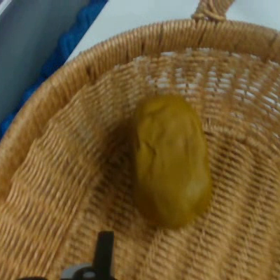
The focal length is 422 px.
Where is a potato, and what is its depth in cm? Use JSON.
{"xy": [171, 162], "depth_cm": 26.2}
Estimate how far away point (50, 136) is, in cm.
28.5
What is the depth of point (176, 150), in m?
0.27
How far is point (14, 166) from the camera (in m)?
0.26
